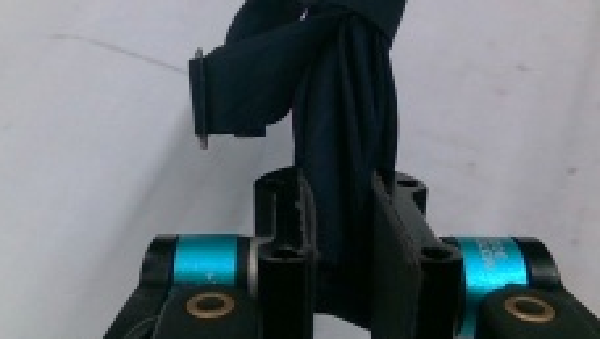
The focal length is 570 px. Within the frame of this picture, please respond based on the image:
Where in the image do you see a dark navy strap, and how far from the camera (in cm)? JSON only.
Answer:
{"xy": [340, 82], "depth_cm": 9.1}

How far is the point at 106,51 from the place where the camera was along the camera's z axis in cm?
21.8

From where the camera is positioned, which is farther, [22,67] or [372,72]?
[22,67]

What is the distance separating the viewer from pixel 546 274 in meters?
0.076

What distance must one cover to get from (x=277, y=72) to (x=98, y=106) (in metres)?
0.133

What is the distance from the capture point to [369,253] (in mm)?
91

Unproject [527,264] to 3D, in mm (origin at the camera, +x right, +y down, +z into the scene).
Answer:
(30, 13, 76)

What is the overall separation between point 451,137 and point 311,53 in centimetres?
12.6

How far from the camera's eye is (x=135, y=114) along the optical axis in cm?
20.6

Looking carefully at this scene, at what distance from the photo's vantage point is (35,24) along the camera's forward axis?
222 mm

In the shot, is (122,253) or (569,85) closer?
(122,253)

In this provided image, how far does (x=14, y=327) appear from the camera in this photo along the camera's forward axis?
17.0 cm

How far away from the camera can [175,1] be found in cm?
23.1

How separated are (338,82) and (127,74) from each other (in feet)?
0.470

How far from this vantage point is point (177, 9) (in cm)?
22.9

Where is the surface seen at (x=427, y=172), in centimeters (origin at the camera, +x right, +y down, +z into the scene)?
(4.4, 0.1, 20.0)

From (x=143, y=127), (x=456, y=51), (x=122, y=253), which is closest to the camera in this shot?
(x=122, y=253)

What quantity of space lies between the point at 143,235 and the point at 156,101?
2.05 inches
